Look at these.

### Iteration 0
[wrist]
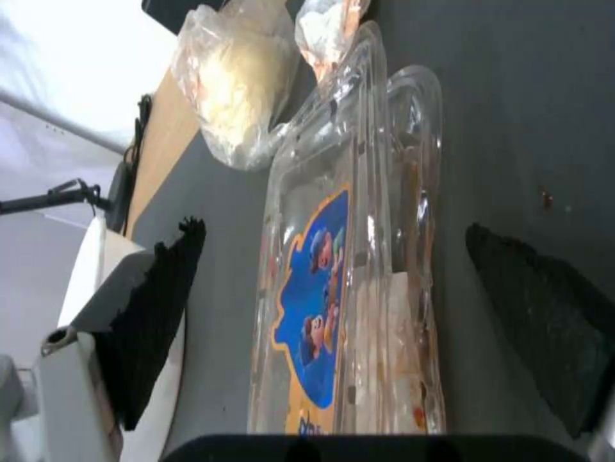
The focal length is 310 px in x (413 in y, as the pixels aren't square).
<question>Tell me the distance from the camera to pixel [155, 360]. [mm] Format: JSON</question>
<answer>{"result_mm": 89}</answer>
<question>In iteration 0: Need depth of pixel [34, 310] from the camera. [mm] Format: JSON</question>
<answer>{"result_mm": 944}</answer>

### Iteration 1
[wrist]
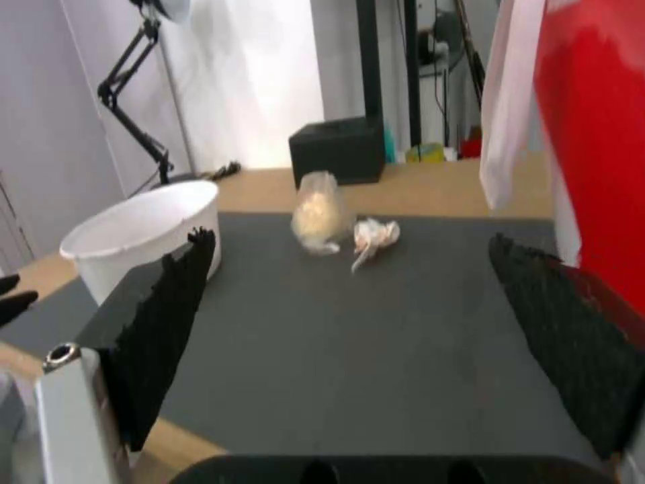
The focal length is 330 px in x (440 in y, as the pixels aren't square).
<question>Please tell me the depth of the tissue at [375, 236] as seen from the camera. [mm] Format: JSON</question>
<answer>{"result_mm": 470}</answer>
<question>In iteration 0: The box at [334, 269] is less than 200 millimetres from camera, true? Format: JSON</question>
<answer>{"result": true}</answer>
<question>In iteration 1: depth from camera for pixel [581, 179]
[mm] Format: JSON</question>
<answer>{"result_mm": 183}</answer>
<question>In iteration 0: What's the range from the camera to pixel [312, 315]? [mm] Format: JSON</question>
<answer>{"result_mm": 136}</answer>
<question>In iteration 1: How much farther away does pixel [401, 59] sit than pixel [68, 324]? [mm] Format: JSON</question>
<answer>{"result_mm": 930}</answer>
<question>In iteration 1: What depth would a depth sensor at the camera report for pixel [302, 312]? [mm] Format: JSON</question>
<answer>{"result_mm": 414}</answer>
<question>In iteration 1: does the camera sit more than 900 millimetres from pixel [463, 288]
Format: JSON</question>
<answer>{"result": false}</answer>
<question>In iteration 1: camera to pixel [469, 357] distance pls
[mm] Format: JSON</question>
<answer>{"result_mm": 318}</answer>
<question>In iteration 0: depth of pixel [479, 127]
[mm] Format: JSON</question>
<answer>{"result_mm": 141}</answer>
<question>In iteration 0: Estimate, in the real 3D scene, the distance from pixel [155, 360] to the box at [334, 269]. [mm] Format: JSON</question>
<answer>{"result_mm": 72}</answer>
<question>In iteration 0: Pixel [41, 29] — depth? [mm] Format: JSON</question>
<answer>{"result_mm": 621}</answer>
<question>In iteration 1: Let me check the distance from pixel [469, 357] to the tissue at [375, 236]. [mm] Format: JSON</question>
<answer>{"result_mm": 190}</answer>
